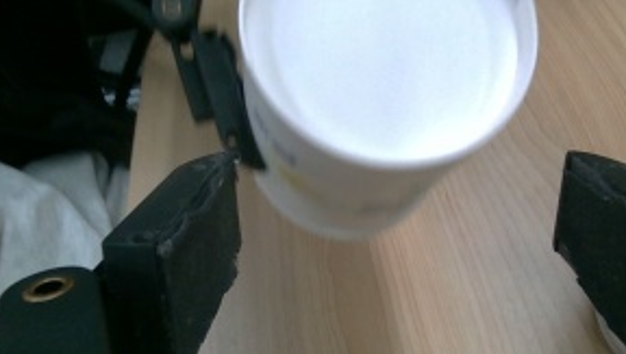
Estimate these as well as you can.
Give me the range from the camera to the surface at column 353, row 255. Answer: Approx. 249 millimeters.
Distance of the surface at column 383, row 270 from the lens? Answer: Approx. 240 millimeters.
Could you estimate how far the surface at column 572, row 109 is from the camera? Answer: Approx. 271 millimeters.
